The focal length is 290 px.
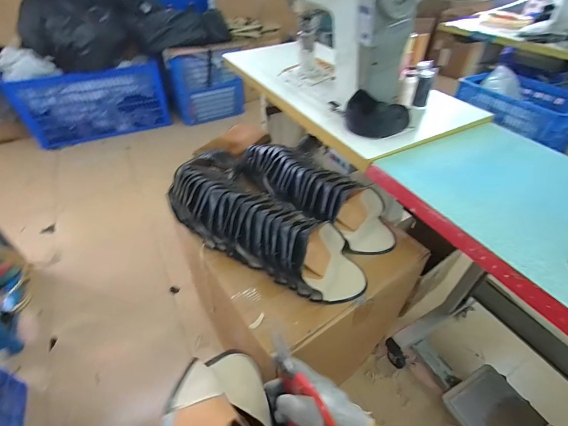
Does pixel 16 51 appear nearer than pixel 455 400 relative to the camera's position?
No

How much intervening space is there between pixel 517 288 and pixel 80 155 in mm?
2564

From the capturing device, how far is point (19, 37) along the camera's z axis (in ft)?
6.586

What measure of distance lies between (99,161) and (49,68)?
27.65 inches

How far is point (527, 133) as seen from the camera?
149.8 cm

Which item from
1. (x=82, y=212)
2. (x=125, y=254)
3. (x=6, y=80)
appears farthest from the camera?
(x=6, y=80)

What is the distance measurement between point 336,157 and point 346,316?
0.518 metres

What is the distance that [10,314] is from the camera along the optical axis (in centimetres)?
118.6

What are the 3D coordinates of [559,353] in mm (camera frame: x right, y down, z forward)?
(876, 446, 925)

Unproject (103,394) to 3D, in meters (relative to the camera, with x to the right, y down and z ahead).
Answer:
(-0.659, 0.663, 1.060)

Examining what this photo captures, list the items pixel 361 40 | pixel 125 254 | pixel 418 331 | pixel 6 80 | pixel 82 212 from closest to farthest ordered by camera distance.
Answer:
pixel 361 40 < pixel 418 331 < pixel 125 254 < pixel 82 212 < pixel 6 80

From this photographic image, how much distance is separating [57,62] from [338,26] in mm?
2049

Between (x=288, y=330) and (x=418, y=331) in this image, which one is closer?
(x=288, y=330)

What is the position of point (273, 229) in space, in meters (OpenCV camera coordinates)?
(-0.025, 0.037, 0.670)

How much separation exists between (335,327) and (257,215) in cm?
30.6

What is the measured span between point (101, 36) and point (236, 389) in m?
2.527

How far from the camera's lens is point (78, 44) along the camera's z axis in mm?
1906

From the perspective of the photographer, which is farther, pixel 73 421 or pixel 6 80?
pixel 6 80

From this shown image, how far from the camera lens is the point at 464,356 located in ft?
4.143

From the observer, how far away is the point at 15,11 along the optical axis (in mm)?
1949

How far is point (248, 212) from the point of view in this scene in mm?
711

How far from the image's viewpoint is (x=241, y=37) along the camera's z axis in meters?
2.437

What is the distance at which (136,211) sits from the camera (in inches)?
64.17
